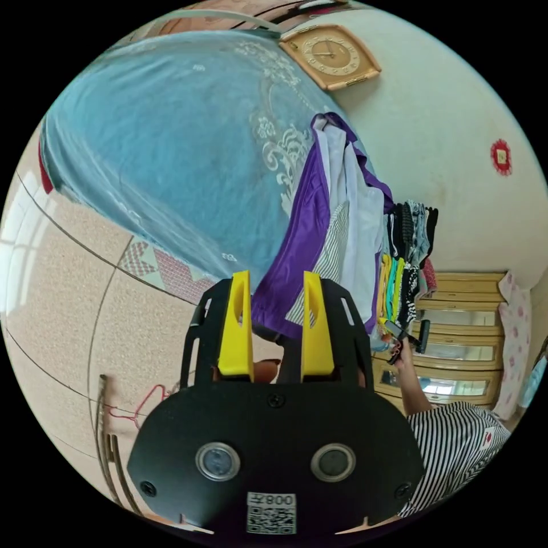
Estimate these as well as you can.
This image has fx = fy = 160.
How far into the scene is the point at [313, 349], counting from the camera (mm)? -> 70 millimetres.
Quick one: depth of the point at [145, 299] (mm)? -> 576 millimetres.
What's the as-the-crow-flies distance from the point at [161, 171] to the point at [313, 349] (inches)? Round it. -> 9 inches.
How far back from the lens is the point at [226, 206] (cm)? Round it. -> 20 centimetres.
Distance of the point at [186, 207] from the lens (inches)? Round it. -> 7 inches.
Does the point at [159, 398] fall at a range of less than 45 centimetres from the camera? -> No.
